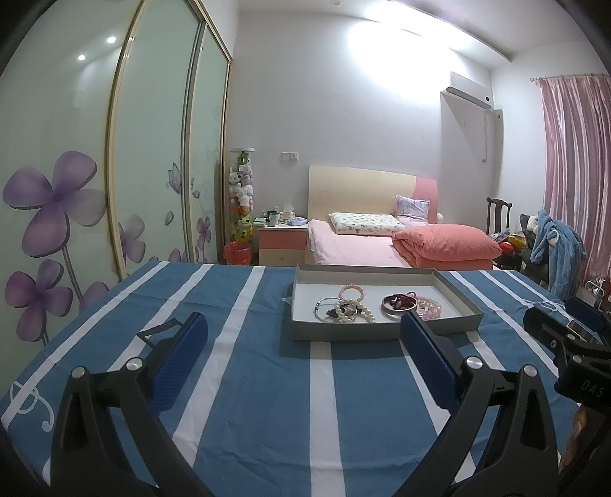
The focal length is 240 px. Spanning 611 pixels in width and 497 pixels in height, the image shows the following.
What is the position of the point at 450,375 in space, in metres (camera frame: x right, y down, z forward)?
(0.051, 0.044, 0.062)

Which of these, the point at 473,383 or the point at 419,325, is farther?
the point at 419,325

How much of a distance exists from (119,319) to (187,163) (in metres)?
1.375

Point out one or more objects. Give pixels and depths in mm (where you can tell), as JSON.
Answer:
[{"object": "shallow grey tray", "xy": [464, 319], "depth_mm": 302}, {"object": "pink pearl bracelet", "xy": [351, 293]}, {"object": "striped blue tablecloth", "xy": [244, 382], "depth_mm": 232}, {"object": "thin silver bangle", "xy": [325, 308]}, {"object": "wide metal bangle", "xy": [392, 311]}]

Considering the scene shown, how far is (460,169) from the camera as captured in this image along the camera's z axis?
233.0 cm

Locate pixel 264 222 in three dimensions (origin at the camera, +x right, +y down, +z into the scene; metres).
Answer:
(-0.374, -0.248, 2.161)

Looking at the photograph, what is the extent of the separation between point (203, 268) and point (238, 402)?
383mm

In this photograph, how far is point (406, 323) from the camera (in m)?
0.104

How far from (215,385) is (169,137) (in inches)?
56.03

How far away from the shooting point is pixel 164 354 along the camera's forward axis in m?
0.071

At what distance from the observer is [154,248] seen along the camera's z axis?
1.100 m

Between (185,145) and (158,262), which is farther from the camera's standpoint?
(185,145)

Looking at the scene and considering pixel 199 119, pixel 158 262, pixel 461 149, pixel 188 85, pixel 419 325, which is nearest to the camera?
pixel 419 325

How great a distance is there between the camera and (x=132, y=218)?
881mm

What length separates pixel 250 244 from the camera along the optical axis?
7.125 ft

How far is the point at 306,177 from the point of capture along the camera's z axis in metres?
2.304

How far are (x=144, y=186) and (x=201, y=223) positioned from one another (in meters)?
0.812

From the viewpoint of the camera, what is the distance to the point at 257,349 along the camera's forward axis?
28.9cm
